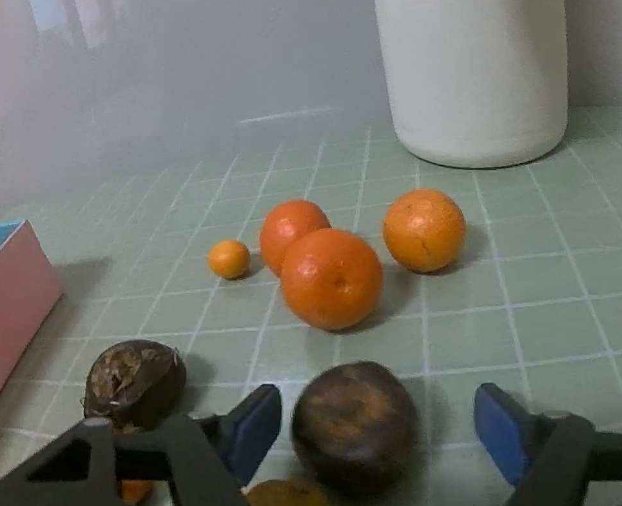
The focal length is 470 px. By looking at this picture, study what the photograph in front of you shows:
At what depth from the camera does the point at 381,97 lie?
1.309ft

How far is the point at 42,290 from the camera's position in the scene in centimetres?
27.4

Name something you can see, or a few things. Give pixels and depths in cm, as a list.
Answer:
- dark fruit [354, 437]: 13.2 cm

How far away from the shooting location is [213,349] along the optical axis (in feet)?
0.704

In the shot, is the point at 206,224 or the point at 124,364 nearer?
the point at 124,364

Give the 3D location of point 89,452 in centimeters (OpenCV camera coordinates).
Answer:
(-4.4, 3.7, 8.0)

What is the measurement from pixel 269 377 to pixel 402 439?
0.076 metres

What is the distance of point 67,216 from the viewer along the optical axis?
41.0 cm

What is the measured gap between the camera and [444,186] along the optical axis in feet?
0.945

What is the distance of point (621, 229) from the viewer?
21.1 centimetres

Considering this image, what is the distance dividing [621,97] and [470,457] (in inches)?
14.57

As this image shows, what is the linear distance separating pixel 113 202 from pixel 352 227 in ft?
0.785

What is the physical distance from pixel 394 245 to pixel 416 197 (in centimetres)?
2.4

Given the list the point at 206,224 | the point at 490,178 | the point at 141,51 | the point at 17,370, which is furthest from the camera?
the point at 141,51

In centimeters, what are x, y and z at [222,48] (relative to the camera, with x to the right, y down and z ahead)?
(-8.5, -18.4, 40.4)

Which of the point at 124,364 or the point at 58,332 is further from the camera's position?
the point at 58,332

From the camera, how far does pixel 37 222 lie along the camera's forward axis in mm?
427

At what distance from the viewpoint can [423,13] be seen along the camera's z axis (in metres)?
0.250
